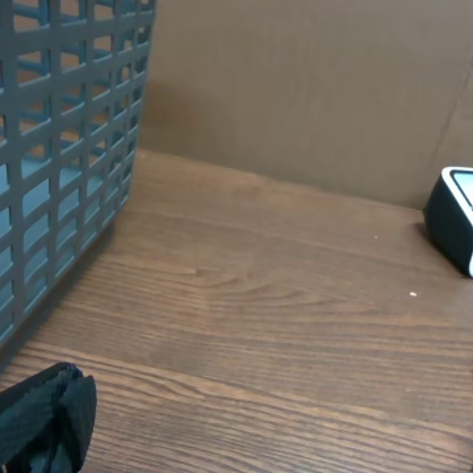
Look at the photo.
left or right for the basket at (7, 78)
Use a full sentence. Horizontally, the basket is offset from the gripper to the left.
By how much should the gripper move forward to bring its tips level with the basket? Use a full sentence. The forward offset of the basket from the gripper's fingertips along the approach axis is 11.8 centimetres.
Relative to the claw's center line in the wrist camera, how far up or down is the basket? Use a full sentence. For the arm to point straight at the basket, its up/down shift in the gripper's own frame is 5.4 centimetres up.
